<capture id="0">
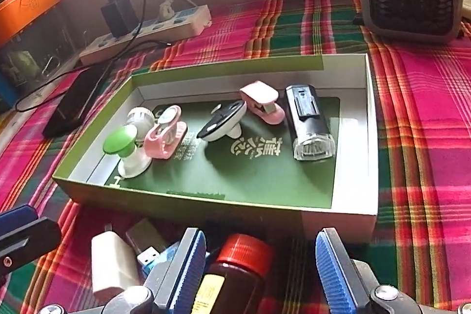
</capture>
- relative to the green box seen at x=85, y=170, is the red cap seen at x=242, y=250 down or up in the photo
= down
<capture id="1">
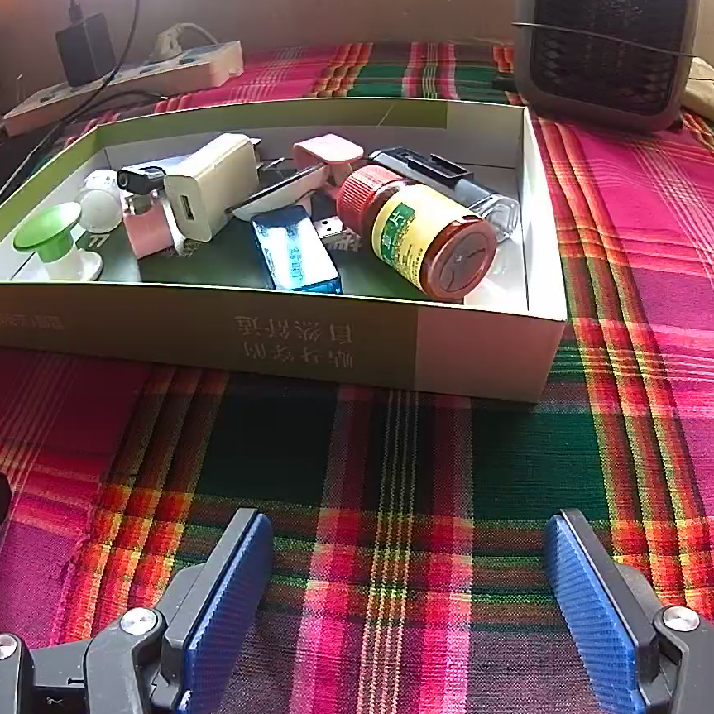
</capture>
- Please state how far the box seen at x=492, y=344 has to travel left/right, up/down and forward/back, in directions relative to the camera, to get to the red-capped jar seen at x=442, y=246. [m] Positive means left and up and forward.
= (0.011, 0.032, 0.020)
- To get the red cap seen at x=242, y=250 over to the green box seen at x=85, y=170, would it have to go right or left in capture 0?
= left
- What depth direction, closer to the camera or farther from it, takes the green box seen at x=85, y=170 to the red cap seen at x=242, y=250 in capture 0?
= closer
